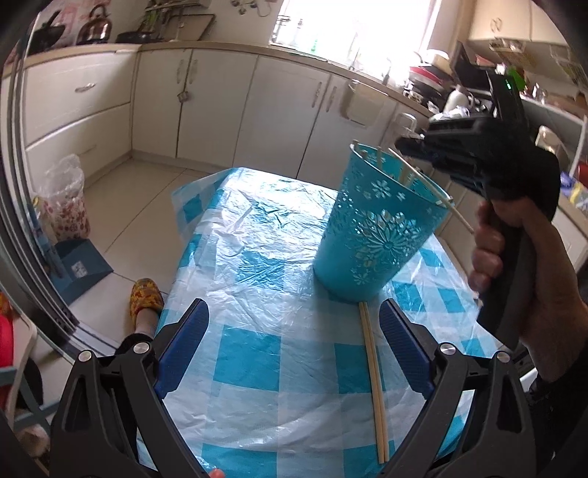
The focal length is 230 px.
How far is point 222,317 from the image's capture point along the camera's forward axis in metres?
0.197

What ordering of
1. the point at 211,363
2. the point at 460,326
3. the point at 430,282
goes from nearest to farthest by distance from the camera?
the point at 211,363 < the point at 460,326 < the point at 430,282

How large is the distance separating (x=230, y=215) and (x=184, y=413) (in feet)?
0.837

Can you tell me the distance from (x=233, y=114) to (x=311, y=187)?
846mm

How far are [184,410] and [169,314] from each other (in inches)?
3.53

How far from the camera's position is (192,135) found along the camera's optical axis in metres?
1.093

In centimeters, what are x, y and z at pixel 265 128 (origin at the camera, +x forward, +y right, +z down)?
(107.2, -13.8, -57.0)

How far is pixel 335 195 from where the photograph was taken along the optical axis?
0.475 metres

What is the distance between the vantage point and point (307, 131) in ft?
3.504

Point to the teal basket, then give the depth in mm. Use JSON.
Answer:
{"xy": [370, 235], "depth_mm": 203}

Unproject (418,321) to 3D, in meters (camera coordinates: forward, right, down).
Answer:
(0.265, 0.174, 0.115)

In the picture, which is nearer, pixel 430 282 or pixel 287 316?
pixel 287 316

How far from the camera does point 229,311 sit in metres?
0.204

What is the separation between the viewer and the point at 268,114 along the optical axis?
102.0 cm

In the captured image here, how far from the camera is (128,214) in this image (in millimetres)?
817

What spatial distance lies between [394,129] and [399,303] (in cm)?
98.9

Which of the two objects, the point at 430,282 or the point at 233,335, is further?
the point at 430,282

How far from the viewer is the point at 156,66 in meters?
0.800
